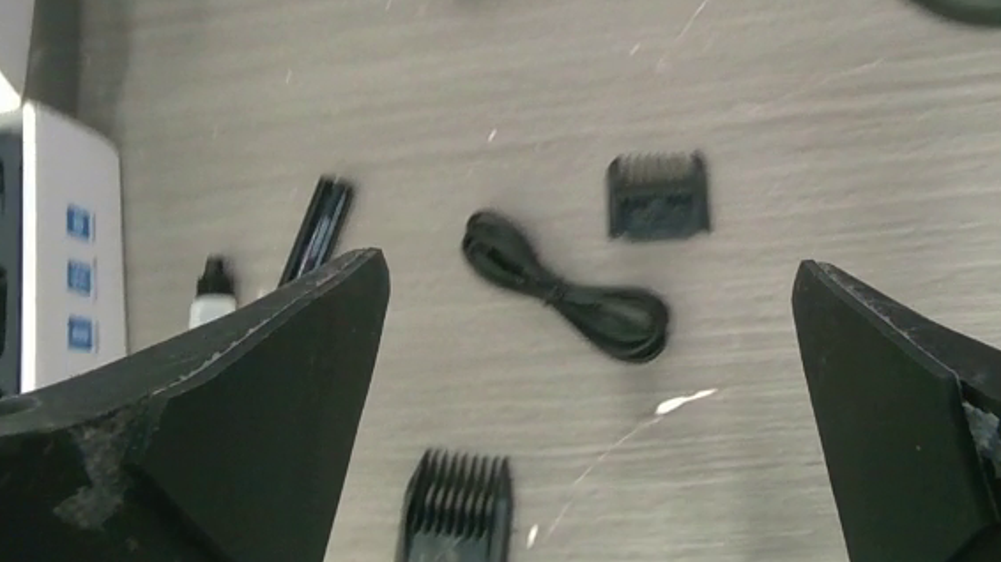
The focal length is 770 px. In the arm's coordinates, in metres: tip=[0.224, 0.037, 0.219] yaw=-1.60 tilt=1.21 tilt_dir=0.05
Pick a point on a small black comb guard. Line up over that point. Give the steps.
Small black comb guard: at (455, 509)
Where the gripper would land: (676, 369)
Gap right in the image ~ -0.100 m
Gap up in the image ~ -0.061 m
Image right, in the arm's axes = (cos(yaw), sin(yaw)) = (cos(-1.60), sin(-1.60)) = (-0.029, -1.000)
Image up, in the arm's axes = (-sin(yaw), cos(yaw)) = (1.000, -0.029)
Move = gap right * image right + gap up * image up = -0.100 * (-0.029, -1.000) + (-0.061) * (1.000, -0.029) = (-0.058, 0.102) m
Goal = tip + move = (0.224, 0.037) + (-0.058, 0.102) = (0.166, 0.139) m
Length of the move = sqrt((-0.058)**2 + 0.102**2) = 0.117 m
Already lined up (within 0.02 m)? 0.117 >= 0.02, so no
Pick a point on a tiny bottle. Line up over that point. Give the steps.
Tiny bottle: at (216, 288)
Where the gripper would land: (676, 369)
Gap right in the image ~ -0.231 m
Gap up in the image ~ 0.040 m
Image right, in the arm's axes = (cos(yaw), sin(yaw)) = (cos(-1.60), sin(-1.60)) = (-0.029, -1.000)
Image up, in the arm's axes = (-sin(yaw), cos(yaw)) = (1.000, -0.029)
Move = gap right * image right + gap up * image up = -0.231 * (-0.029, -1.000) + 0.040 * (1.000, -0.029) = (0.047, 0.230) m
Goal = tip + move = (0.224, 0.037) + (0.047, 0.230) = (0.271, 0.267) m
Length of the move = sqrt(0.047**2 + 0.230**2) = 0.235 m
Already lined up (within 0.02 m)? 0.235 >= 0.02, so no
